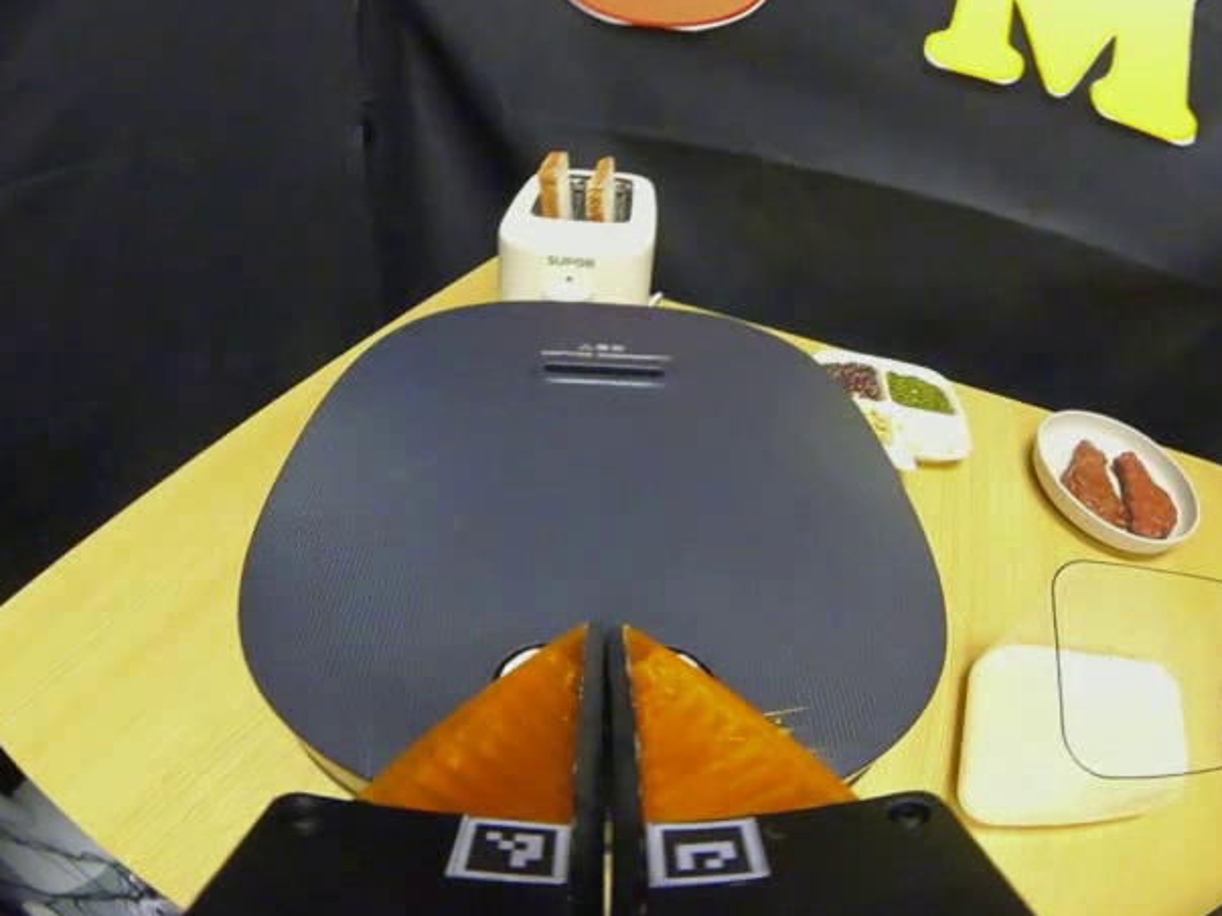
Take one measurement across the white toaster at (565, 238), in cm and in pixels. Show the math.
True size ≈ 11.4 cm
Opposite edges: (499, 238), (655, 238)
Apparent size = 655 − 499 = 156 px
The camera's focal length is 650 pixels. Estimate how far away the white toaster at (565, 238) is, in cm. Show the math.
Depth = focal length × true size / apparent size = 650 × 11.4 / 156 = 47.5 cm
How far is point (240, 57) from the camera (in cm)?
56.6
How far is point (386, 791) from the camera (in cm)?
7.4
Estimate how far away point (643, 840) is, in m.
0.063
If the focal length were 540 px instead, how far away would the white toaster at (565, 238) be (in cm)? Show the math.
Depth = focal length × true size / apparent size = 540 × 11.4 / 156 = 39.5 cm
